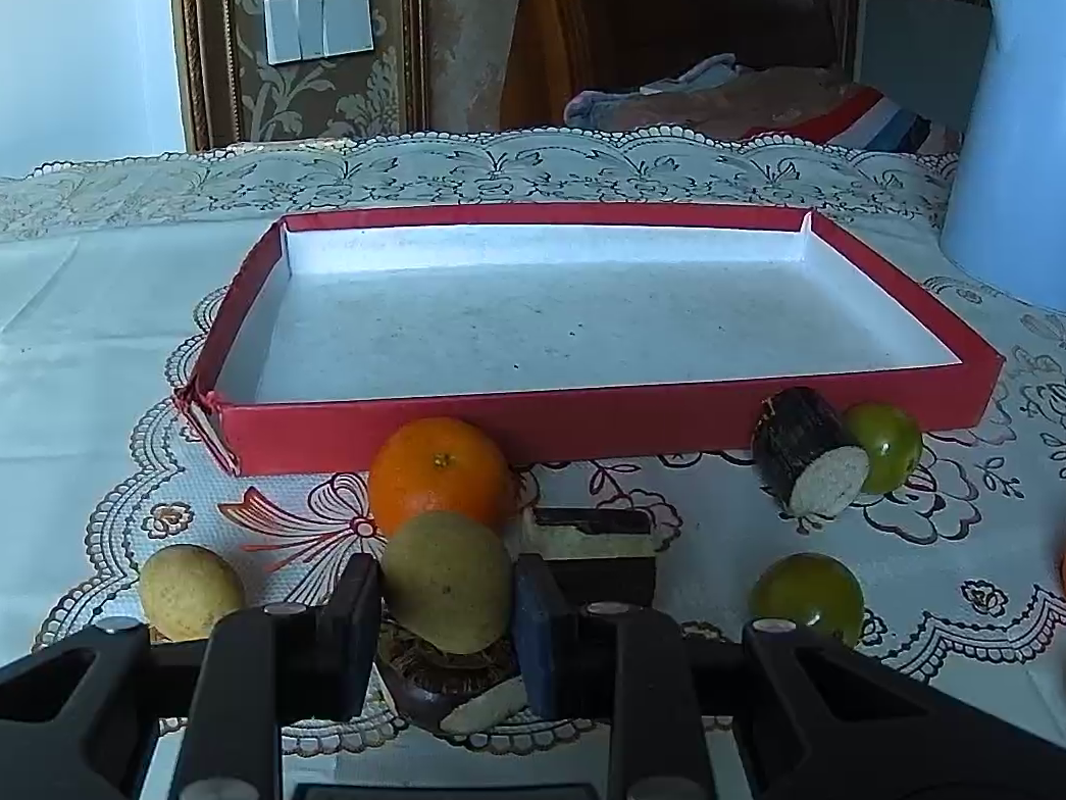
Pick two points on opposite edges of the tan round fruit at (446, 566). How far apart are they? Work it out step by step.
Actual span ~ 2.9 cm
Endpoints: (446, 511), (446, 652)
Span in pixels = 652 - 511 = 141 px
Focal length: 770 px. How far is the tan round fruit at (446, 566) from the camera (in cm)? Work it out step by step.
Depth = focal length * actual span / span in pixels = 770 * 2.9 / 141 = 15.8 cm
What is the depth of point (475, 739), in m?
0.175
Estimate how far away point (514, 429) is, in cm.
25.4
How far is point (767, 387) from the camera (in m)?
0.253
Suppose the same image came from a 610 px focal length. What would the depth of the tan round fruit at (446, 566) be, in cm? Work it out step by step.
Depth = focal length * actual span / span in pixels = 610 * 2.9 / 141 = 12.5 cm
